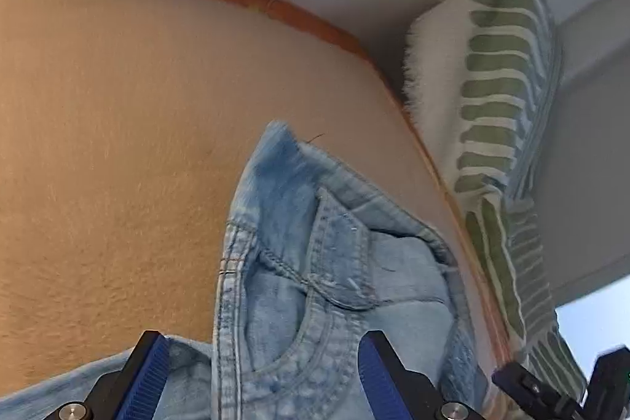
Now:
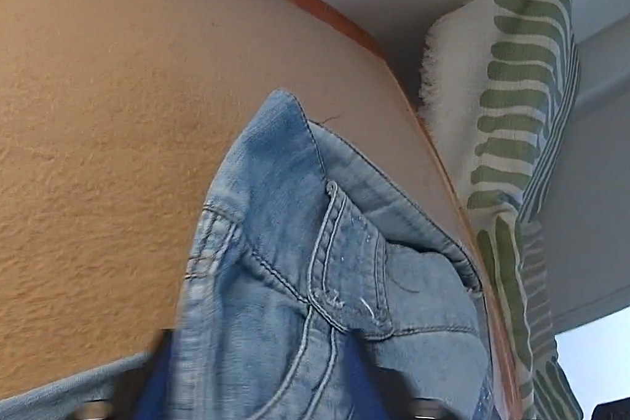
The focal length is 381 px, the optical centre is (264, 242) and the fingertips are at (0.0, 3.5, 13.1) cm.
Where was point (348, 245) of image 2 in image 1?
[337, 237]
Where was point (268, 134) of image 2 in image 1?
[270, 159]
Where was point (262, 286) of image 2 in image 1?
[274, 275]
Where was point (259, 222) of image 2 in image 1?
[268, 227]
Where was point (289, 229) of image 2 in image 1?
[291, 229]
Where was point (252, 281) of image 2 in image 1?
[267, 272]
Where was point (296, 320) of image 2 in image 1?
[301, 296]
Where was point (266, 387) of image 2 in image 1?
[284, 343]
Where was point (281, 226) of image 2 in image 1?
[285, 228]
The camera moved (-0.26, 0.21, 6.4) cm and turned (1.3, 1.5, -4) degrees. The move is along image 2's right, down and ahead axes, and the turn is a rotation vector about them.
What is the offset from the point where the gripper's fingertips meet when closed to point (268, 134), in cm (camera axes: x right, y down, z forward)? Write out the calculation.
Match in image 1: (270, 159)
Lens distortion: small
Corrected for the turn = (270, 159) rotated by (-1.3, -1.5, 4) degrees = (265, 168)
Parallax in y = 168 - 134 = 34 px
Pixels from centre = 168 - 242 = -74 px
Depth = (focal length × move down - pixels from centre × move ahead) / parallax = (381 × 0.21 - (-74) × 6.4) / 34 = (80.01 - (-473.6)) / 34 = 553.61 / 34 = 16.3 cm
Right of the camera ≈ 0.2 cm
Down from the camera ≈ -4.8 cm
Offset = (right, down, depth) - fingertips = (0.2, -4.8, 16.3) - (0.0, 3.5, 13.1) = (0.2, -8.3, 3.2) cm
Between the fingers? no
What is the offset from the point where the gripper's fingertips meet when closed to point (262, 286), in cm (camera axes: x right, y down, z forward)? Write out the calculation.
Match in image 1: (274, 275)
Lens distortion: small
Corrected for the turn = (274, 275) rotated by (-1.3, -1.5, 4) degrees = (261, 284)
Parallax in y = 284 - 286 = -2 px, too small to triangulate
Estimated depth ≈ 14.8 cm
Right of the camera = (x - centre x) × depth / focal length = (262 - 264) × 14.8 / 381 = -0.1 cm
Down from the camera = (y - centre y) × depth / focal length = (286 - 242) × 14.8 / 381 = 1.7 cm
Offset = (right, down, depth) - fingertips = (-0.1, 1.7, 14.8) - (0.0, 3.5, 13.1) = (-0.1, -1.8, 1.7) cm
Between the fingers? no
